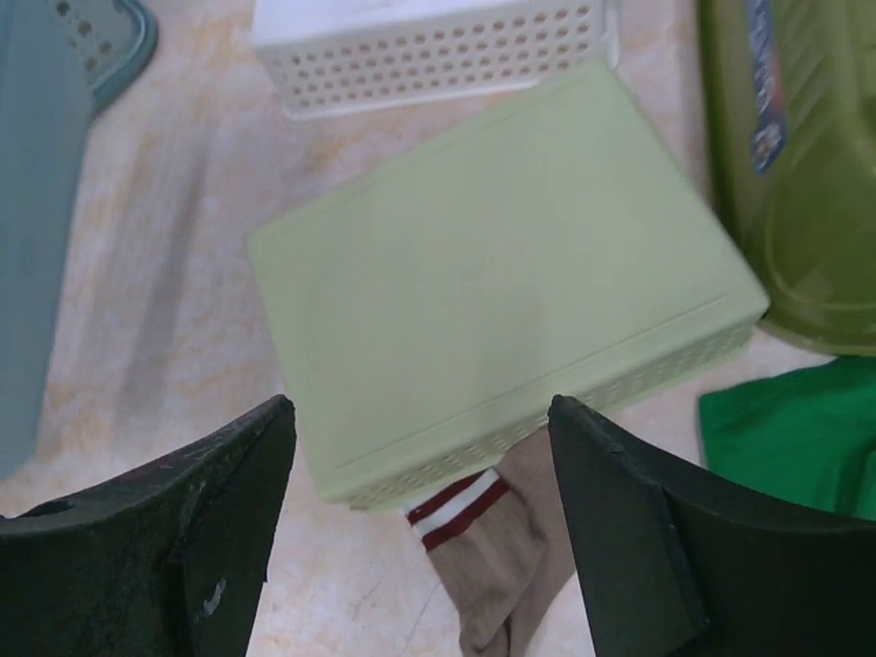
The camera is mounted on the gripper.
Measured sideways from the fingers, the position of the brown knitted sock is 1.6 inches to the right.
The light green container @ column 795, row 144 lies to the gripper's right.
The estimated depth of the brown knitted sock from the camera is 13.8 inches.
